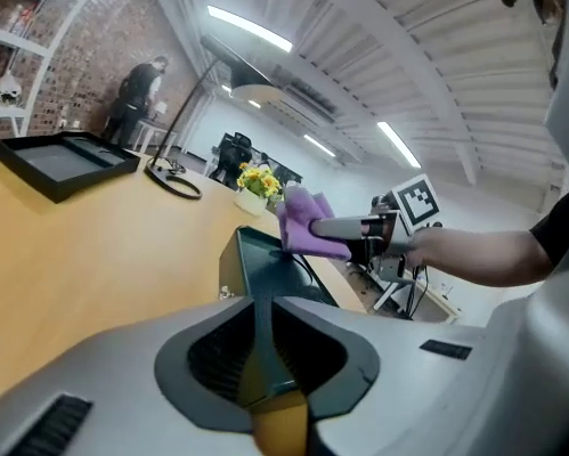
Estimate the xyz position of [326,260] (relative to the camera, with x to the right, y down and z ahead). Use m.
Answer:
(0.167, 0.130, 0.682)

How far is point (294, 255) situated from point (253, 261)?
10.7 centimetres

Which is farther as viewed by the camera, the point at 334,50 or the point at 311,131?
the point at 311,131

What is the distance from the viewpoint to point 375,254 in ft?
0.823

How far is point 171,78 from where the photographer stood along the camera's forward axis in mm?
2425

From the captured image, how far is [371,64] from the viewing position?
1702mm

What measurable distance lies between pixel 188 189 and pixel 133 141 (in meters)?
3.621

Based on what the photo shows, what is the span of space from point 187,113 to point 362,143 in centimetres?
504.9

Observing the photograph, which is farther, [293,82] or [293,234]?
[293,82]

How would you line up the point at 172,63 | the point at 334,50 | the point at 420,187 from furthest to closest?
1. the point at 172,63
2. the point at 334,50
3. the point at 420,187

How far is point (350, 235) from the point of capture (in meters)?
0.244

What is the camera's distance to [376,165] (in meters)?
4.242

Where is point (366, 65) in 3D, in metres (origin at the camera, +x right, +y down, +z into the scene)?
(1.277, -2.306, 1.767)

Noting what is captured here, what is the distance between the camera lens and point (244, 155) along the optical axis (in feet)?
6.618

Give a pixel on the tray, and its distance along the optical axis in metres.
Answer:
(268, 265), 0.261 metres

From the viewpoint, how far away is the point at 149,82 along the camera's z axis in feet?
4.440

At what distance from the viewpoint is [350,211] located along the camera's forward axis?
455.4 centimetres

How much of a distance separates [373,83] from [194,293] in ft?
11.142
